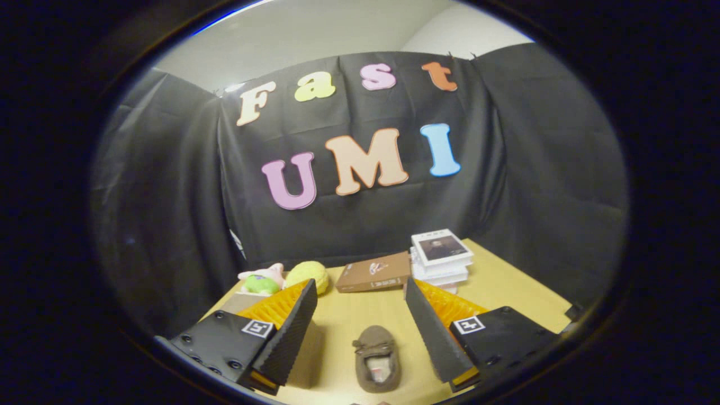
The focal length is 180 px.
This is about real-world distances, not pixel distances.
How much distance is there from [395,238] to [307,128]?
2.653 feet

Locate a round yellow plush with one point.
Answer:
[309,275]

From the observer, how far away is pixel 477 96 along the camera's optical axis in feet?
2.427

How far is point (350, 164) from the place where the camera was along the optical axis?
2.879 feet

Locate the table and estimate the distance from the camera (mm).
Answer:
(506, 281), 433 mm

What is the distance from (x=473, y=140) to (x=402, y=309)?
965mm

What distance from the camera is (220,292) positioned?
0.650 m

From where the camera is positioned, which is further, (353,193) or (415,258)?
(353,193)

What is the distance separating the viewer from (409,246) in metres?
0.948

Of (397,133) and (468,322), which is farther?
(397,133)

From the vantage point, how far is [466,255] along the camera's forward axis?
1.582ft

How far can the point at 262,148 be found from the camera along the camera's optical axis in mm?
873

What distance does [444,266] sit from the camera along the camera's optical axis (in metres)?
0.498

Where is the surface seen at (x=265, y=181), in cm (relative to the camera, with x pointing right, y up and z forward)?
(-54.5, 17.7, 90.9)

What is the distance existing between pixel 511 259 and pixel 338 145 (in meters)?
1.250

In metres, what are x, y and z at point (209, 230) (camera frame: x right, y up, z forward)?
(-0.818, -0.128, 0.715)

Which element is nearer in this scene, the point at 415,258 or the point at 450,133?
the point at 415,258

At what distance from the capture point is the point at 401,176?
0.881 meters

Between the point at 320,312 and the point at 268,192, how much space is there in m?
0.756
